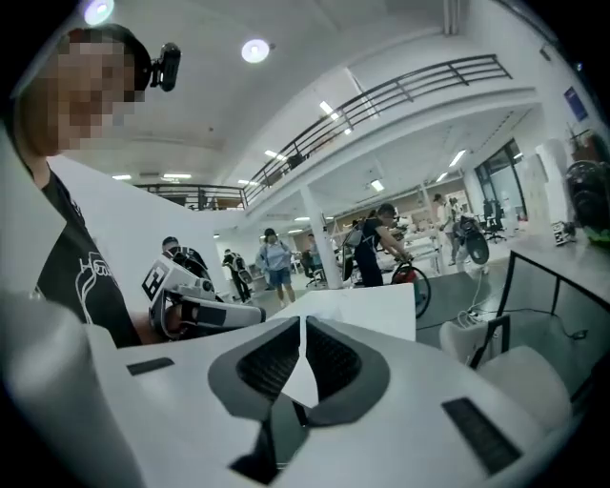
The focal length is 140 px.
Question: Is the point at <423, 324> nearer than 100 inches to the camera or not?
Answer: yes

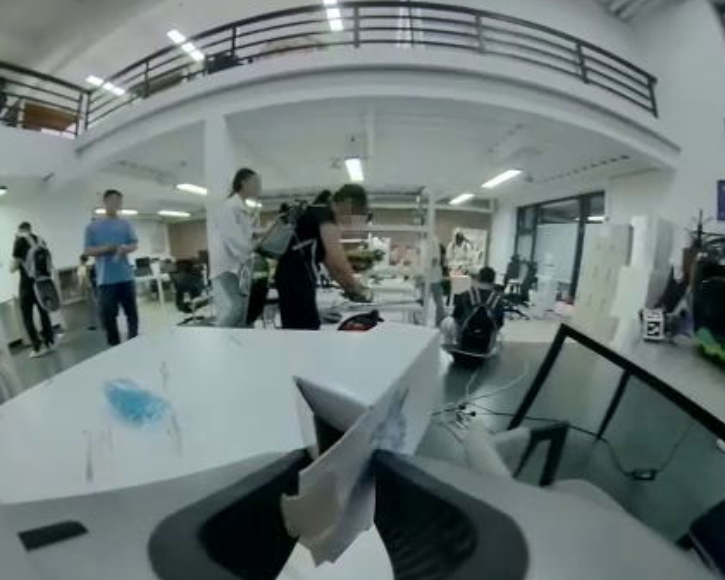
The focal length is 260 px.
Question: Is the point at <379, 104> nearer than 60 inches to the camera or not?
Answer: no

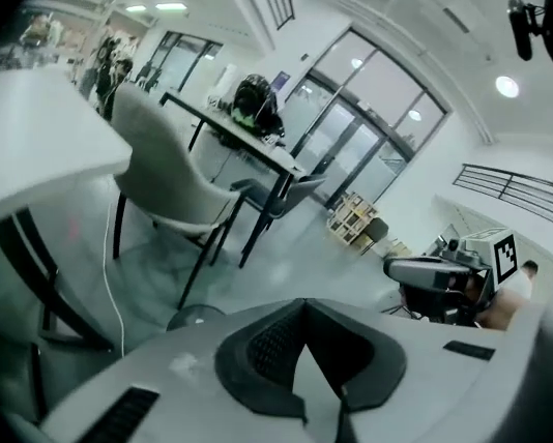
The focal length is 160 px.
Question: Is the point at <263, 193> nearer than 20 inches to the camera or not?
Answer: no

